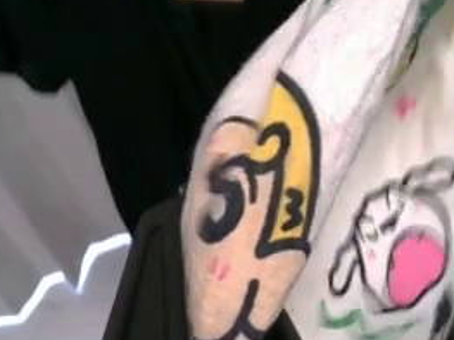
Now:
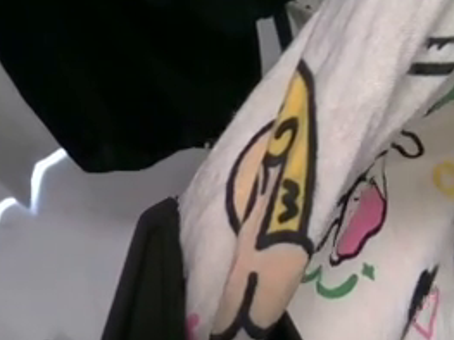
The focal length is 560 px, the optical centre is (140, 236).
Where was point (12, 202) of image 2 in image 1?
[61, 279]
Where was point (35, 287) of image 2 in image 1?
out of view
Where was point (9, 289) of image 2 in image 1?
out of view
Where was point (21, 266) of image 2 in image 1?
out of view
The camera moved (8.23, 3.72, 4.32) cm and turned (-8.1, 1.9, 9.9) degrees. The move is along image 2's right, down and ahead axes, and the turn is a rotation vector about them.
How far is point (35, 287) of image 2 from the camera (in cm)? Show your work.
In image 1: out of view, so can't triangulate
Depth by eye ≈ 137.6 cm
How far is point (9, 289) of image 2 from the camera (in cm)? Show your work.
In image 1: out of view, so can't triangulate
Depth by eye ≈ 140.2 cm
